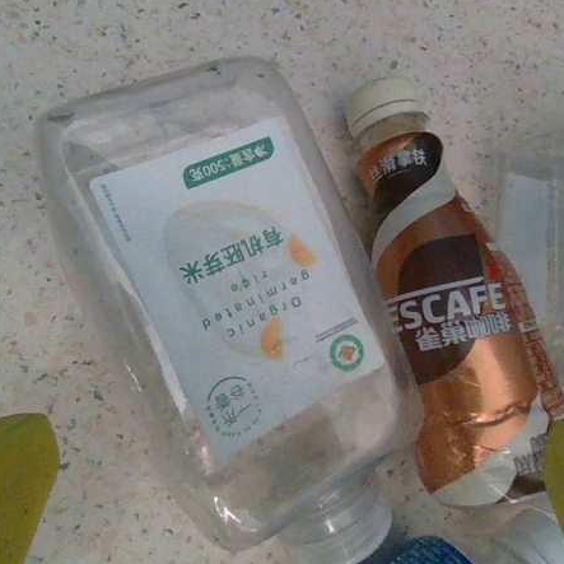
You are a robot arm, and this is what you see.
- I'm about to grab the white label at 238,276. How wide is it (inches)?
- 2.3in
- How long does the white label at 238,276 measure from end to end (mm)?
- 86mm
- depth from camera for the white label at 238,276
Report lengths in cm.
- 14.8cm
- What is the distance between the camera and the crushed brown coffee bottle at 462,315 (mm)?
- 169mm
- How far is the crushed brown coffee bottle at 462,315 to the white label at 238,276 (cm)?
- 7.8cm
